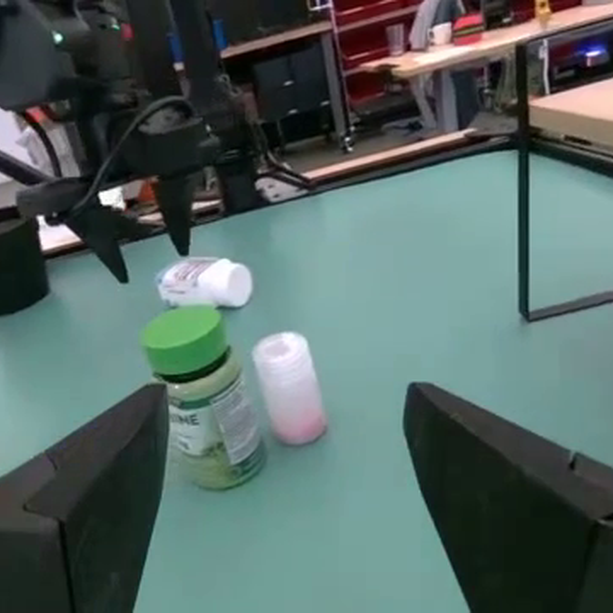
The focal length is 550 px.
<question>Can you confirm whether the small white bottle near [285, 383] is wider than 6 centimetres? (Y/N)</question>
<answer>N</answer>
<question>In camera terms, the target is the standing green-capped bottle near [194, 401]: what left/right, up/down and forward/back move should the small white bottle near [285, 383] make to get there? (Unit: centimeters)</question>
<answer>4.9 to the left; 0.6 down; 2.3 back</answer>
